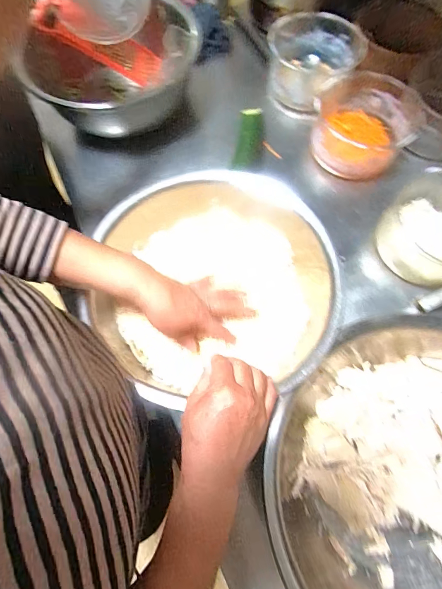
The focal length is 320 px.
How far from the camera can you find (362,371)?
47.2 centimetres

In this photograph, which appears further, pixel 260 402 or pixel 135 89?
pixel 135 89

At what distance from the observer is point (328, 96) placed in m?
0.65

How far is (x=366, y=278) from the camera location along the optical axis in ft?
1.82

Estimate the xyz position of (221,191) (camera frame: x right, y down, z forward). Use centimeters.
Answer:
(0.0, -15.8, 49.9)

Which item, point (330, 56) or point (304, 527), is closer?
point (304, 527)

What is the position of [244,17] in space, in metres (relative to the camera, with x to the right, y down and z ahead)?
(0.057, -0.661, 0.774)

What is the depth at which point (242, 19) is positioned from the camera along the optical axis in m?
0.78

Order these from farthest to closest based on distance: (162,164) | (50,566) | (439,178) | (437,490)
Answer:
(162,164)
(439,178)
(437,490)
(50,566)

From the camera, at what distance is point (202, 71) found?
2.487ft

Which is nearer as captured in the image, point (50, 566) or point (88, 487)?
point (50, 566)

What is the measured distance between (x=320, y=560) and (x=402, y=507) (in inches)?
4.74

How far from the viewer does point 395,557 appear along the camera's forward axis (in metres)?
0.41

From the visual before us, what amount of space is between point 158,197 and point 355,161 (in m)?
0.38

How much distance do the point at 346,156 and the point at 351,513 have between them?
56.9cm

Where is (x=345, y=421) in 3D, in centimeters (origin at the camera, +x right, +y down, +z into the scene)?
(16.9, 17.2, 43.9)

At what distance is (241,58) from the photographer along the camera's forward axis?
748mm

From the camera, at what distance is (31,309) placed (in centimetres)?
25.1

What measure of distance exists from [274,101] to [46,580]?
30.59 inches

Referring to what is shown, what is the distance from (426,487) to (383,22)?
906 mm

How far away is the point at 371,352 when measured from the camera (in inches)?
18.83

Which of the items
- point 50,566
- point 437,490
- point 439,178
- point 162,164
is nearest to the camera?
point 50,566

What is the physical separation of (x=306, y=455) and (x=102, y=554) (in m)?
0.30
